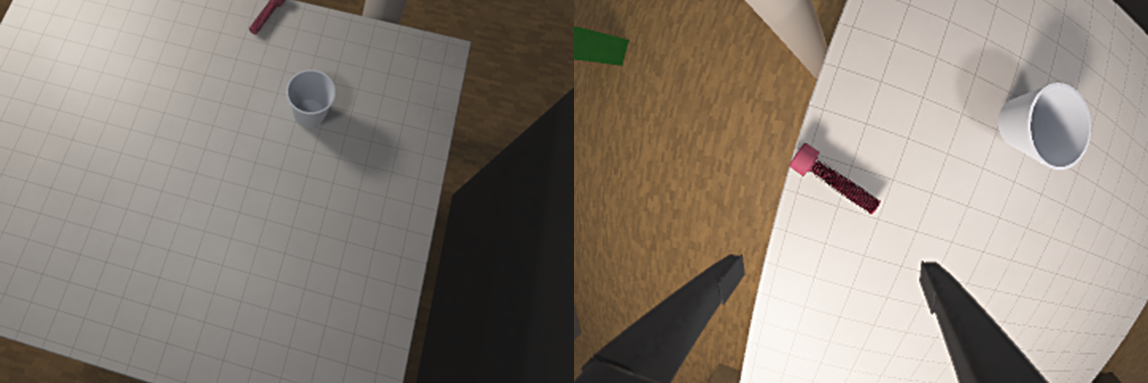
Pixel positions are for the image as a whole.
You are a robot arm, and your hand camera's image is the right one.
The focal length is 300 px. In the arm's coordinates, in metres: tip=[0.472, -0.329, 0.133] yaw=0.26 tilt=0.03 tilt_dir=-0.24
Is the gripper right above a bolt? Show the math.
Bolt: at (832, 178)
Spot straight below the gripper: (841, 184)
Gap right in the picture ≈ -0.009 m
Gap up in the picture ≈ 0.005 m
Picture right, in the arm's axes = (cos(yaw), sin(yaw)) = (cos(0.26), sin(0.26)) = (0.966, 0.257)
Picture up, in the arm's axes = (-sin(yaw), cos(yaw)) = (-0.257, 0.966)
Move = gap right · picture right + gap up · picture up = -0.009 · (0.966, 0.257) + 0.005 · (-0.257, 0.966) = (-0.010, 0.003) m
New position = tip + move = (0.472, -0.329) + (-0.010, 0.003) = (0.462, -0.326) m
Distance to move = √((-0.010)² + 0.003²) = 0.010 m
Lined up (within 0.02 m)? 0.010 < 0.02, so yes
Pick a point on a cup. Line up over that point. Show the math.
Cup: at (1048, 124)
Spot straight below the gripper: (841, 184)
Gap right in the picture ≈ 0.238 m
Gap up in the picture ≈ 0.078 m
Picture right, in the arm's axes = (cos(yaw), sin(yaw)) = (cos(0.26), sin(0.26)) = (0.966, 0.257)
Picture up, in the arm's axes = (-sin(yaw), cos(yaw)) = (-0.257, 0.966)
Move = gap right · picture right + gap up · picture up = 0.238 · (0.966, 0.257) + 0.078 · (-0.257, 0.966) = (0.210, 0.137) m
New position = tip + move = (0.472, -0.329) + (0.210, 0.137) = (0.682, -0.192) m
Distance to move = √(0.210² + 0.137²) = 0.251 m
Lined up before the move (within 0.02 m)? 0.251 ≥ 0.02, so no
